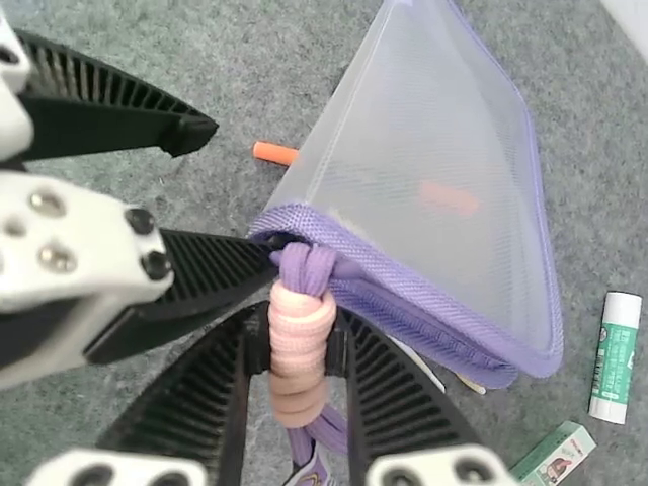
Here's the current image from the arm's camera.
Between the small box at (556, 459) and the green glue stick at (617, 354), the distance is 7.5 cm.
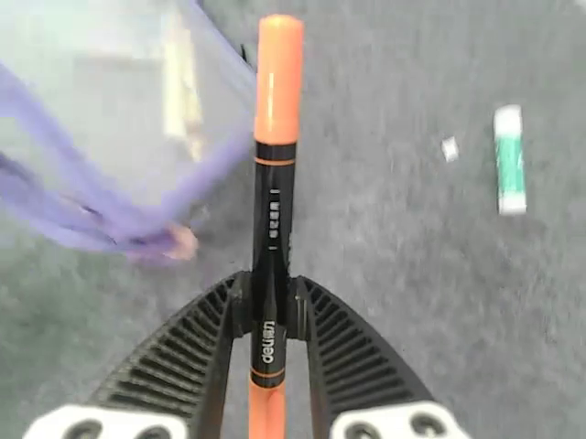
Between the glue stick at (510, 158) and the small white scrap at (449, 149), the distance is 4.6 cm.
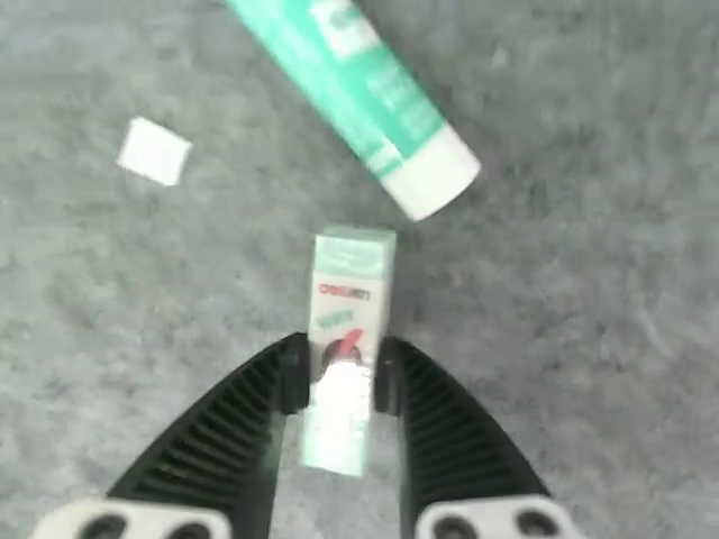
Between the small white scrap at (155, 152) and the green-and-white glue stick at (360, 101), the distance is 5.7 cm.
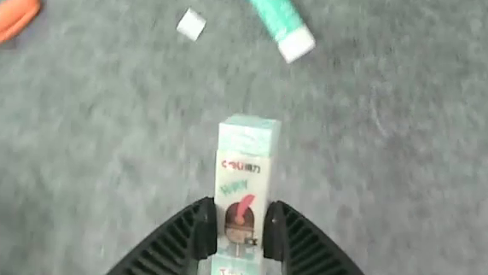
Between the small mint-green eraser box at (246, 166) and the tiny white scrap at (191, 23), the distance is 15.1 cm.
